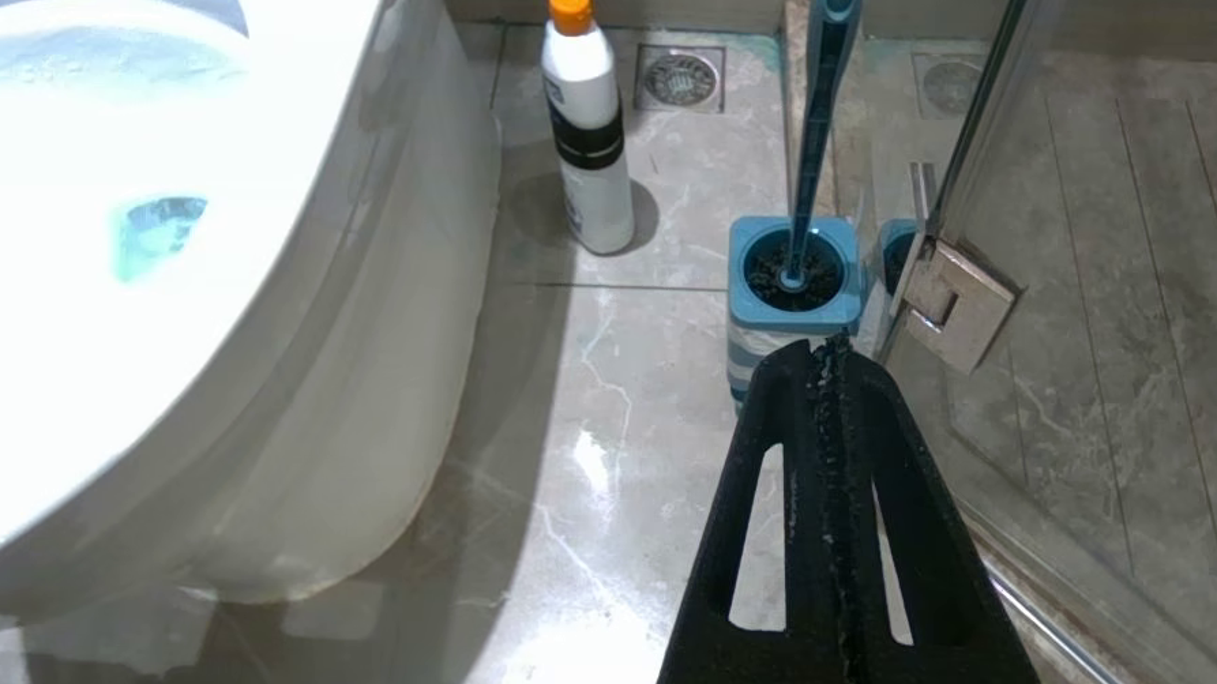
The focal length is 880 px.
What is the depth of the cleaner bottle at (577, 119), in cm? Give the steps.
Actual span ~ 5.4 cm
Opposite edges: (553, 123), (620, 113)
Span in pixels = sqrt((620 - 553)**2 + (123 - 113)**2) = 68 px
Distance from the camera = focal length * actual span / span in pixels = 880 * 5.4 / 68 = 69.9 cm
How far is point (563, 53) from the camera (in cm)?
65.3
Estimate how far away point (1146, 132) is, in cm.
35.0
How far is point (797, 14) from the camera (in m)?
0.94
